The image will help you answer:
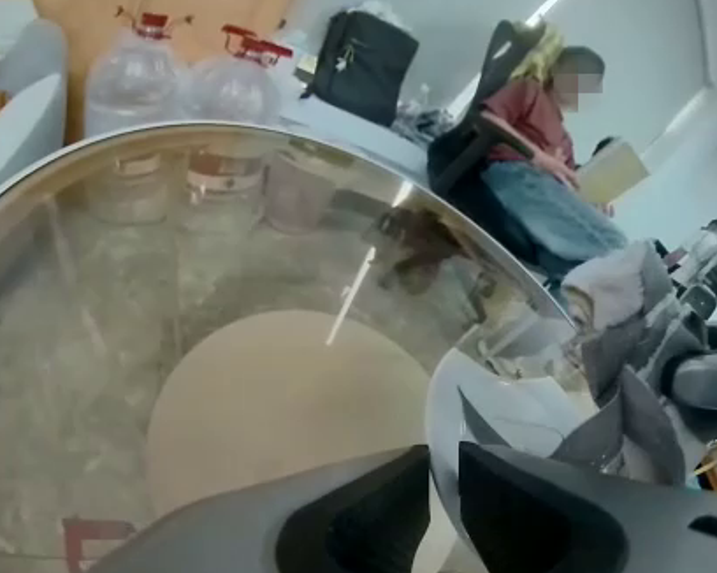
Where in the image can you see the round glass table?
[76,304]

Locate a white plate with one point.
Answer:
(506, 410)

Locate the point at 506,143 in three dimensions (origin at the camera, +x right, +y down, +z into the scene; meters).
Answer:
(0.406, -0.438, 0.656)

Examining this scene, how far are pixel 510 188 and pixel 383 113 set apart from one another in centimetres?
67.2

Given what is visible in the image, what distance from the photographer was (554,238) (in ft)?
2.225

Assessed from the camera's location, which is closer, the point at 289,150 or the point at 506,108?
the point at 289,150

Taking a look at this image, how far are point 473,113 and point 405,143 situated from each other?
0.374 m

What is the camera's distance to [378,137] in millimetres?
1131

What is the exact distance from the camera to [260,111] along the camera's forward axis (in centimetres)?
67.2

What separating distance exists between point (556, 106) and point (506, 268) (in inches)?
40.70

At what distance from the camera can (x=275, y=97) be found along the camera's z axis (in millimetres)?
705

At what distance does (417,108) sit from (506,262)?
1.031m

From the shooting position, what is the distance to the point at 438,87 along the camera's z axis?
1.182m

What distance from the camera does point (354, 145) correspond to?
111.0cm

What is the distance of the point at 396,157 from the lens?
119.9cm

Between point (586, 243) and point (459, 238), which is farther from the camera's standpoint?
point (586, 243)

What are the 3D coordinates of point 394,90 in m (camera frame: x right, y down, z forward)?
(0.110, -0.871, 1.058)

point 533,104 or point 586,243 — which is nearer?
point 586,243

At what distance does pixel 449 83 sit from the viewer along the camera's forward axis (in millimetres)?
1184
